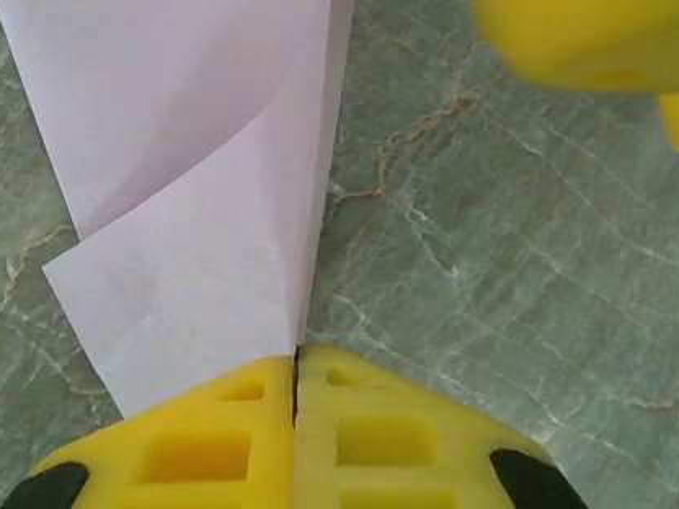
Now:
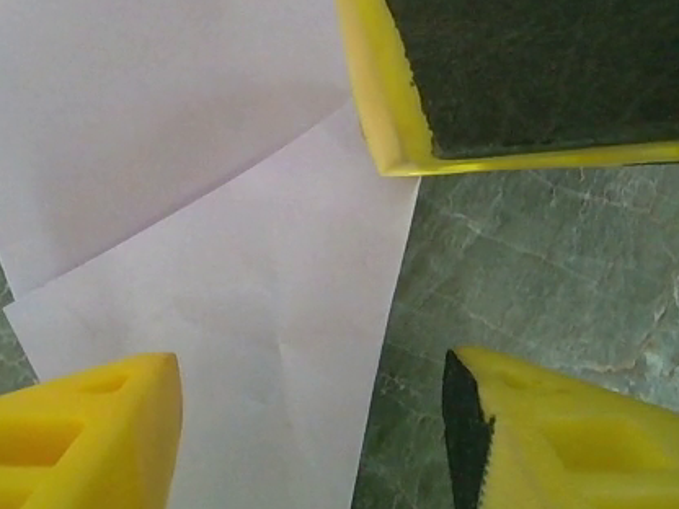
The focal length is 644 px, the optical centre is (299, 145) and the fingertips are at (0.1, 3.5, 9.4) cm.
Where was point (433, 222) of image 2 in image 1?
[522, 257]
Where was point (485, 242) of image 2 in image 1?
[563, 281]
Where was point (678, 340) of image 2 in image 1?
out of view
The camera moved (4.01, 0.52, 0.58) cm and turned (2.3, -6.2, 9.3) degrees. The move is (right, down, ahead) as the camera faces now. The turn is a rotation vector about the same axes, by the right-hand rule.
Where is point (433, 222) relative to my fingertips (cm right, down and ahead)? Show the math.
In image 1: (522, 257)
Lens distortion: small
Without the rotation = (522, 257) rotated by (-2.3, 6.2, -9.3) degrees = (624, 244)
Shift in x = 624 - 433 = 191 px
Pixels from centre = 624 - 299 = 325 px
Depth = (focal length * move right - pixels from centre * move ahead) / shift = (644 * 4.01 - 325 * 0.58) / 191 = (2582.44 - 188.5) / 191 = 2393.94 / 191 = 12.5 cm
Right of the camera = (x - centre x) * depth / focal length = (433 - 299) * 12.5 / 644 = 2.6 cm
Down from the camera = (y - centre y) * depth / focal length = (222 - 145) * 12.5 / 644 = 1.5 cm
Offset = (right, down, depth) - fingertips = (2.6, 1.5, 12.5) - (0.1, 3.5, 9.4) = (2.5, -2.0, 3.1) cm
If I closed now, would that point be between the fingertips? no
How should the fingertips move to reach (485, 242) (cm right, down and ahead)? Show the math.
In image 1: (563, 281)
Lens distortion: small
Without the rotation = (563, 281) rotated by (-2.3, 6.2, -9.3) degrees = (673, 263)
Shift in x = 673 - 485 = 188 px
Pixels from centre = 673 - 299 = 374 px
Depth = (focal length * move right - pixels from centre * move ahead) / shift = (644 * 4.01 - 374 * 0.58) / 188 = (2582.44 - 216.92) / 188 = 2365.52 / 188 = 12.6 cm
Right of the camera = (x - centre x) * depth / focal length = (485 - 299) * 12.6 / 644 = 3.6 cm
Down from the camera = (y - centre y) * depth / focal length = (242 - 145) * 12.6 / 644 = 1.9 cm
Offset = (right, down, depth) - fingertips = (3.6, 1.9, 12.6) - (0.1, 3.5, 9.4) = (3.5, -1.6, 3.2) cm
If I closed now, would that point be between the fingertips? no
